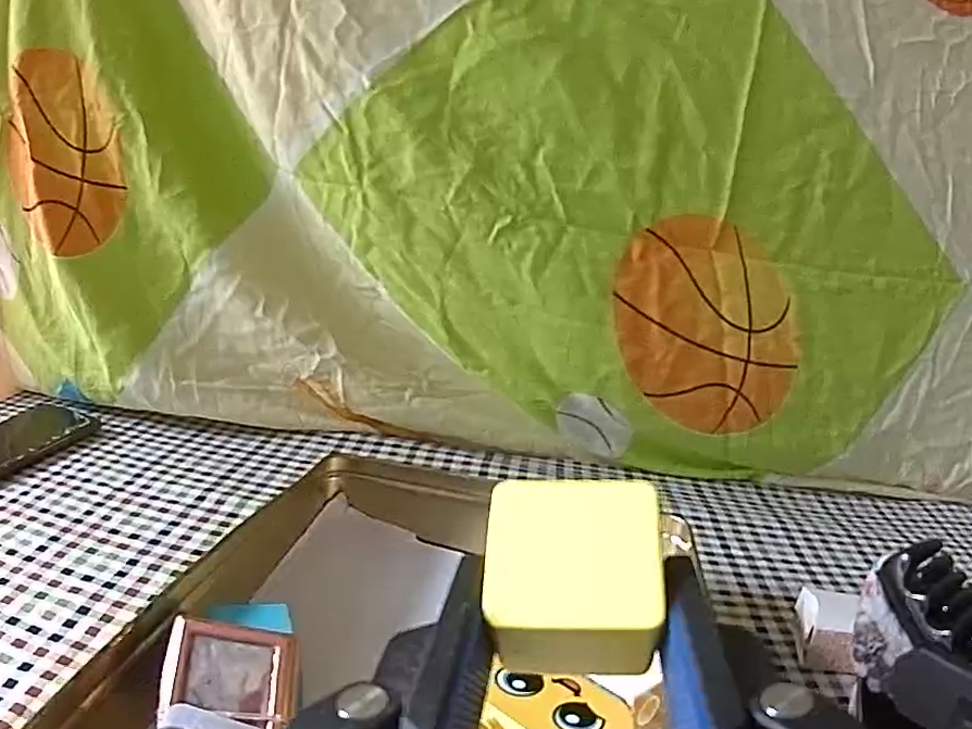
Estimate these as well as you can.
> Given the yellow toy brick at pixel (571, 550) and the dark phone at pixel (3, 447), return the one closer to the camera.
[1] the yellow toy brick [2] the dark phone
1
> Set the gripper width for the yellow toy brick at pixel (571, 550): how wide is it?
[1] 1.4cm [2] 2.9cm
2
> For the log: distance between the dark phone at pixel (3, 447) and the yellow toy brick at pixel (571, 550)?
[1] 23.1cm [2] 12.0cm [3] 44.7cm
3
